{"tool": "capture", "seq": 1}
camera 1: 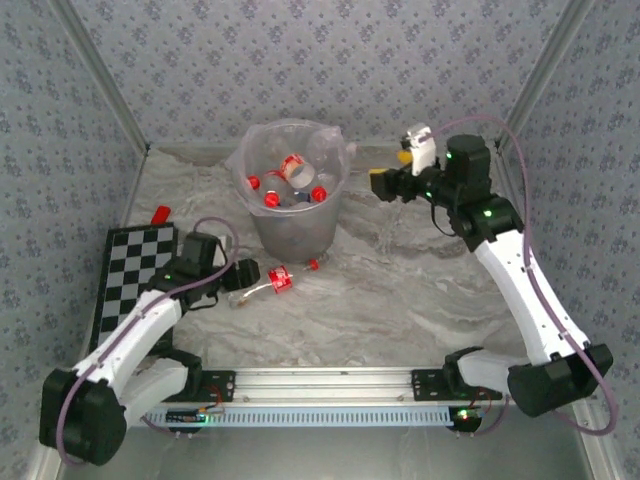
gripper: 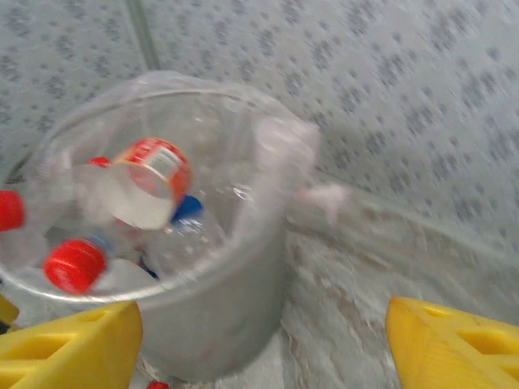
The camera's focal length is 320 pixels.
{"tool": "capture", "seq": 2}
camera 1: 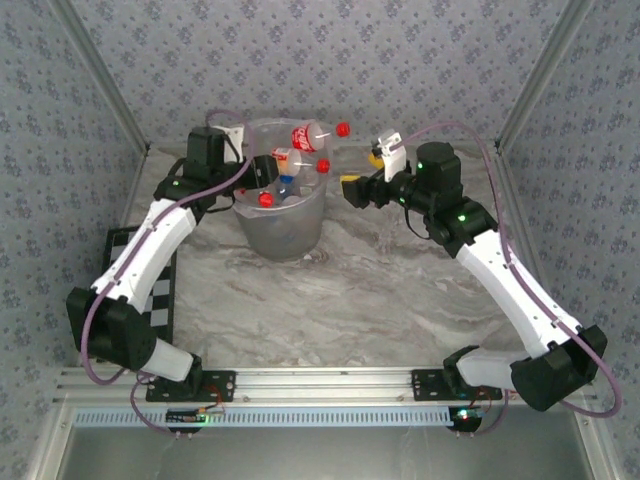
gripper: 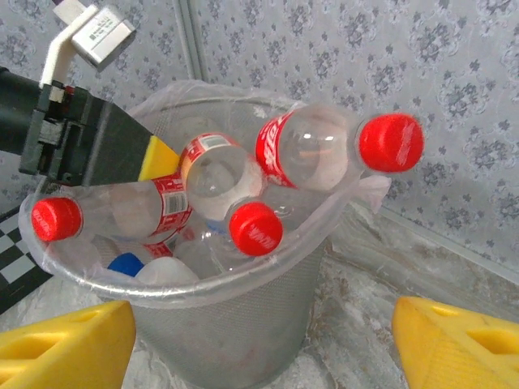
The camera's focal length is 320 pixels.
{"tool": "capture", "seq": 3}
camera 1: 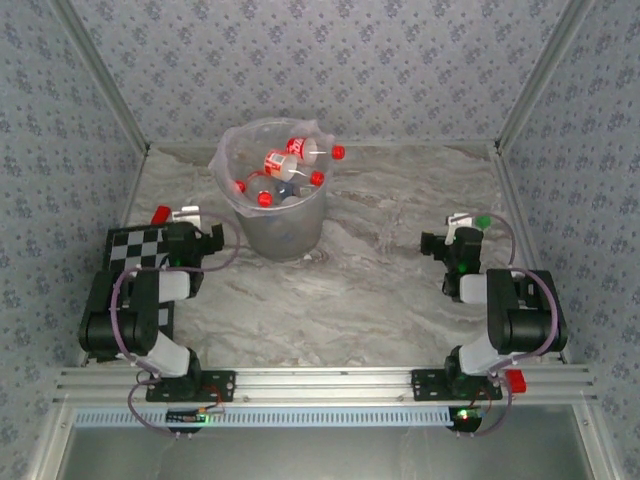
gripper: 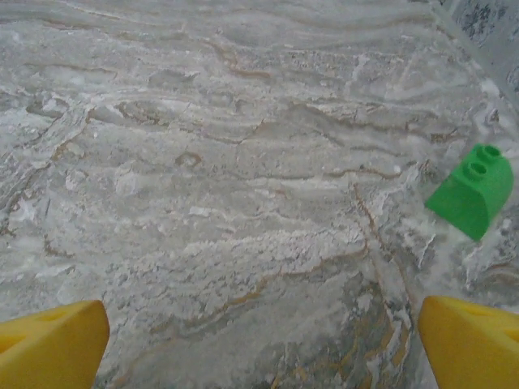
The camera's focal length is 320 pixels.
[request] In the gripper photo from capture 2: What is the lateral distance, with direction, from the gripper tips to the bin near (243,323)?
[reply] 1.4 cm to the left
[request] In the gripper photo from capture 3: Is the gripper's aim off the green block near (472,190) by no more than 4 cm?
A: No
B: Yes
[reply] A
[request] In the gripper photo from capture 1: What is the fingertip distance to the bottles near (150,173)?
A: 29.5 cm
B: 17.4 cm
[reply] B
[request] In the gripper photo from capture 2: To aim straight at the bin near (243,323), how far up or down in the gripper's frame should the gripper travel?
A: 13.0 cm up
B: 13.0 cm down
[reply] B
